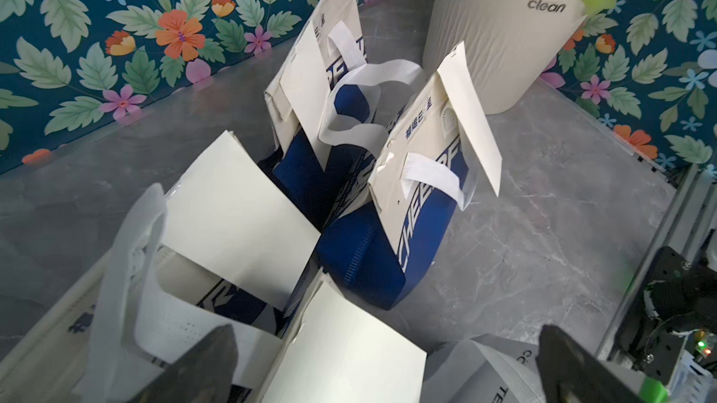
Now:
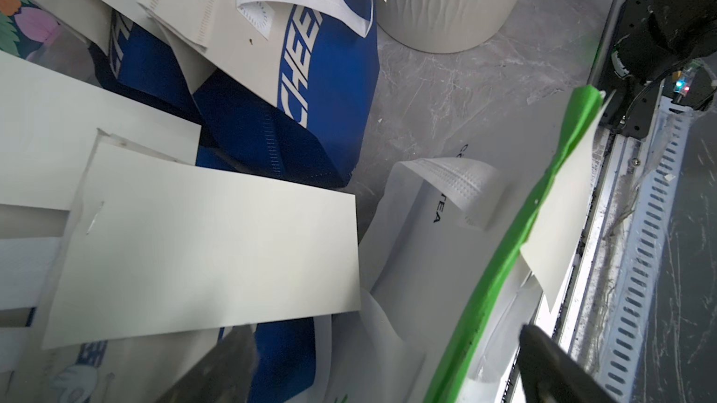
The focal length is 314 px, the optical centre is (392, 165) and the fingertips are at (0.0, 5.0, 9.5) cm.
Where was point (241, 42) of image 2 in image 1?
[394, 203]
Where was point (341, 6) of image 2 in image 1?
[457, 187]
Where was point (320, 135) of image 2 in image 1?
[407, 278]
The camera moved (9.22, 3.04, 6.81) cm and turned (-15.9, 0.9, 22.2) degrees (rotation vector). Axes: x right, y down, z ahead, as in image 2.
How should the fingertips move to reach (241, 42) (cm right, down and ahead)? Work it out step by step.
In image 1: (394, 203)
Lens distortion: small
Without the rotation = (394, 203) rotated by (15.9, -0.9, -22.2) degrees = (387, 115)
Disparity in x = 387 - 241 = 146 px
Pixels from centre = 387 - 392 = -5 px
Depth = (focal length * move right - pixels from centre * move ahead) / disparity = (314 * 9.22 - (-5) * 6.81) / 146 = (2895.08 - (-34.05)) / 146 = 2929.13 / 146 = 20.1 cm
Right of the camera: about -9.7 cm
Down from the camera: about -7.4 cm
Offset = (right, down, depth) - fingertips = (-9.7, -7.4, 20.1) - (0.0, 5.0, 9.5) = (-9.7, -12.4, 10.6) cm
Between the fingers? no
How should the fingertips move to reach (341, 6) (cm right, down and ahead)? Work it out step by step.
In image 1: (457, 187)
Lens distortion: small
Without the rotation = (457, 187) rotated by (15.9, -0.9, -22.2) degrees = (440, 75)
Disparity in x = 440 - 341 = 99 px
Pixels from centre = 440 - 392 = 48 px
Depth = (focal length * move right - pixels from centre * move ahead) / disparity = (314 * 9.22 - 48 * 6.81) / 99 = (2895.08 - 326.88) / 99 = 2568.2 / 99 = 25.9 cm
Right of the camera: about -4.2 cm
Down from the camera: about -12.4 cm
Offset = (right, down, depth) - fingertips = (-4.2, -12.4, 25.9) - (0.0, 5.0, 9.5) = (-4.2, -17.4, 16.4) cm
Between the fingers? no
